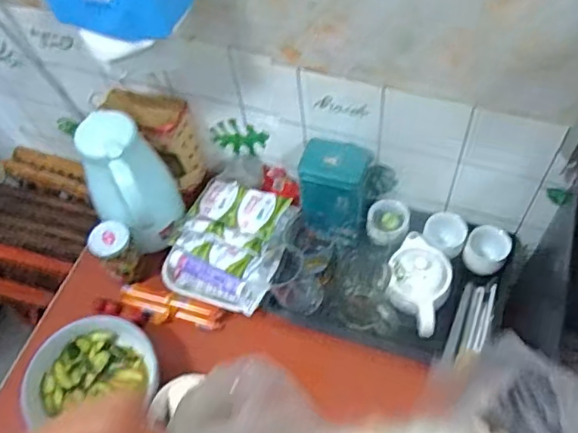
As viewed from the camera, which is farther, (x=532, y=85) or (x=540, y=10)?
(x=532, y=85)

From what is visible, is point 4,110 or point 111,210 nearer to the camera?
point 111,210

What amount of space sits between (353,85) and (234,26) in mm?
173

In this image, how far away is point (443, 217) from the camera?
900 mm

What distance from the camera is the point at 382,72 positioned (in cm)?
73.9

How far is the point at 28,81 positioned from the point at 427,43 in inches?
29.07

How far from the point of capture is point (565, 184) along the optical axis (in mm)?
760

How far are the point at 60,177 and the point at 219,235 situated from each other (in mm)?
490

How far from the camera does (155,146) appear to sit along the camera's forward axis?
3.010ft

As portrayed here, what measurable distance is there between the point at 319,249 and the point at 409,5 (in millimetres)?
413

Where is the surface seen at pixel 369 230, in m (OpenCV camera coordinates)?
(0.131, 0.023, 0.914)

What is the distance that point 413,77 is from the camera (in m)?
0.73

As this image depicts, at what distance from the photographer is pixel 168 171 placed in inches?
37.57

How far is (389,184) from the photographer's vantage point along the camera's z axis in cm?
90.3

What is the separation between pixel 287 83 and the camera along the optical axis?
812 mm

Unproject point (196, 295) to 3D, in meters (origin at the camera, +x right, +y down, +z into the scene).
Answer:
(-0.144, 0.125, 0.910)

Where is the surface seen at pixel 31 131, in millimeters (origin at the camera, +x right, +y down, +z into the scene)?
(-515, -169, 1195)

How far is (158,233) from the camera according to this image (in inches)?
36.70

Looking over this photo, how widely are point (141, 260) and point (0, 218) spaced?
0.43 m

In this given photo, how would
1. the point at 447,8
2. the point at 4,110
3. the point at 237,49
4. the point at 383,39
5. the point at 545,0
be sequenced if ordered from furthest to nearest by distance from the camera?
the point at 4,110
the point at 237,49
the point at 383,39
the point at 447,8
the point at 545,0

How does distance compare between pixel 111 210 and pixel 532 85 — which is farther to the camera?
pixel 111 210

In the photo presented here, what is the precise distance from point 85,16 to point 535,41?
518 millimetres

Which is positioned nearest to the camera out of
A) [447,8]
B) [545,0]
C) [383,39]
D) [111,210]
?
[545,0]
